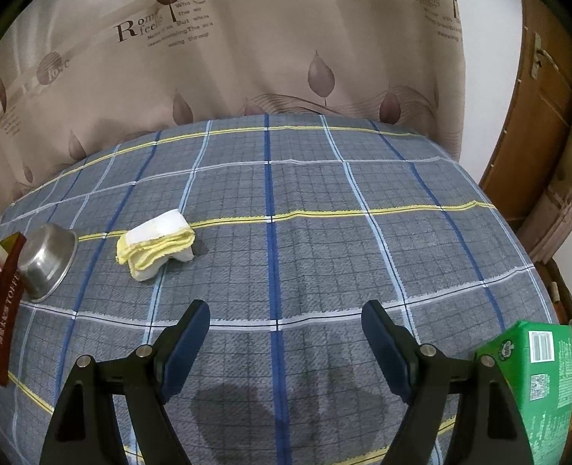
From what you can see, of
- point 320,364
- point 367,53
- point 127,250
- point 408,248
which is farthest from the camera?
point 367,53

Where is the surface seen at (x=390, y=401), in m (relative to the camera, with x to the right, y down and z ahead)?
(0.069, 0.111, 0.112)

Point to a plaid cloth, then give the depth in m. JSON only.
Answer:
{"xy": [324, 255], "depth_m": 0.200}

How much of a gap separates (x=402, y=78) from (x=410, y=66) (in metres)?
0.035

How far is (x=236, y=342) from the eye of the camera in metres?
0.148

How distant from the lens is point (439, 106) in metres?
0.324

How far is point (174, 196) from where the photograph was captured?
0.267 meters

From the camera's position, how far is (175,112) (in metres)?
0.371

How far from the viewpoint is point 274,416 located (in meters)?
0.111

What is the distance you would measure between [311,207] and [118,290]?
8.43 inches

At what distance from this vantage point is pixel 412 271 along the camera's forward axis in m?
0.184

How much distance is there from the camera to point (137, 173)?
315 millimetres

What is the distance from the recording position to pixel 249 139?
0.354m

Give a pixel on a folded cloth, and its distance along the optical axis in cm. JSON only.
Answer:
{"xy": [156, 243], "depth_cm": 17.0}

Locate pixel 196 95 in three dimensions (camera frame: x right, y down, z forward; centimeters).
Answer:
(-16.2, -25.1, 35.0)

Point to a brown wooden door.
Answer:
[532, 116]

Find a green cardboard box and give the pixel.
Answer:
[532, 380]

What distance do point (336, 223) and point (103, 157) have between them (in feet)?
1.558

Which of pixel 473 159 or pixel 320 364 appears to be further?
pixel 473 159

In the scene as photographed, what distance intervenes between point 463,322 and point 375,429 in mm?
113

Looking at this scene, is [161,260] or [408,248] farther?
[408,248]
